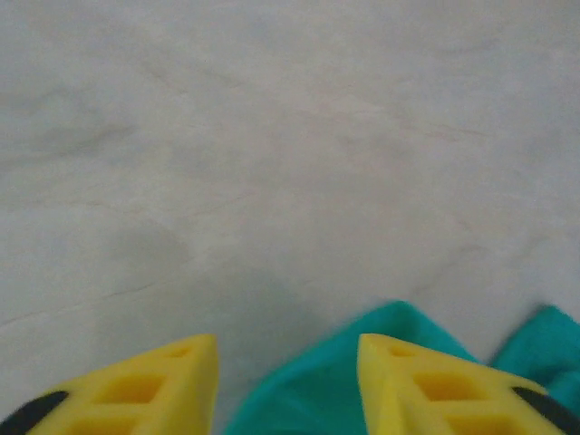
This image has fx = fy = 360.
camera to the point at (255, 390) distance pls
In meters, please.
Approximately 0.163 m.
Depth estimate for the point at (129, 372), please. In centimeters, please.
About 7.1 cm.
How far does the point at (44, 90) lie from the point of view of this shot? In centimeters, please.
14.2 cm.
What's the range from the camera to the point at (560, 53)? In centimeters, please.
Roughly 24.9 cm.
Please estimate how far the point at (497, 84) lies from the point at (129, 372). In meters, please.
The distance is about 0.257 m.
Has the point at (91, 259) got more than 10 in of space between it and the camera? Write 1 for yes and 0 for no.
0
